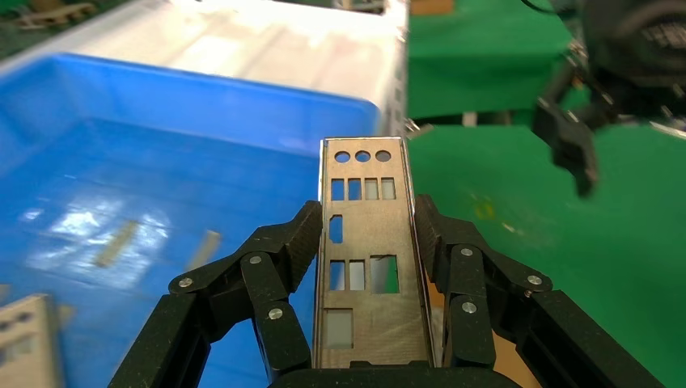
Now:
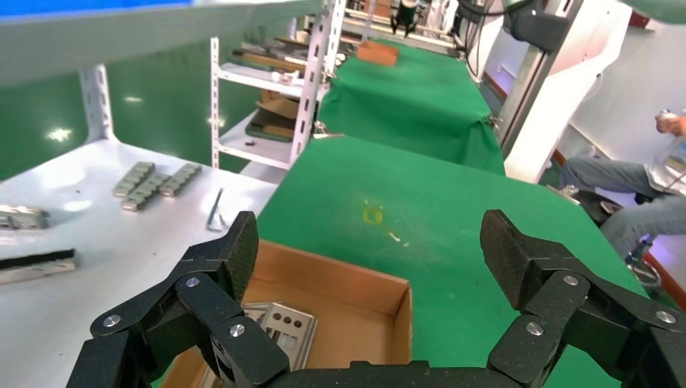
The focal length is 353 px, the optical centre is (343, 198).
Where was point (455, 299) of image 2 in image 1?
[574, 277]
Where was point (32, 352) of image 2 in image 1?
hidden
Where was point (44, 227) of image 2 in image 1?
hidden
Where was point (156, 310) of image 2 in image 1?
on the gripper
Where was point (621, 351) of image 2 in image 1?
on the gripper
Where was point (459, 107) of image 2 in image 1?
[536, 42]
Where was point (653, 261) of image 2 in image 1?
out of view
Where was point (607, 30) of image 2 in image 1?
out of view
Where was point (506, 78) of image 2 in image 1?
out of view
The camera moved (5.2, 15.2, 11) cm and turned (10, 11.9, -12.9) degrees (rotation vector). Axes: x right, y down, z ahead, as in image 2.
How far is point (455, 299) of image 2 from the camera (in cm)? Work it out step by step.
Same point in image 1: (574, 277)
Lens distortion: small
Corrected for the turn = (574, 277) rotated by (-10, -11.9, 12.9) degrees = (464, 374)
Disparity in y = 374 − 299 = 75 px
Pixels from centre = 374 − 198 = 176 px
Depth = (focal length × move down − pixels from centre × move ahead) / disparity = (353 × 15.2 − 176 × 11) / 75 = (5365.6 − 1936) / 75 = 3429.6 / 75 = 45.7 cm
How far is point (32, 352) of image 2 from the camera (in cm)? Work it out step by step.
Same point in image 1: hidden, so can't triangulate
Depth ≈ 40.6 cm
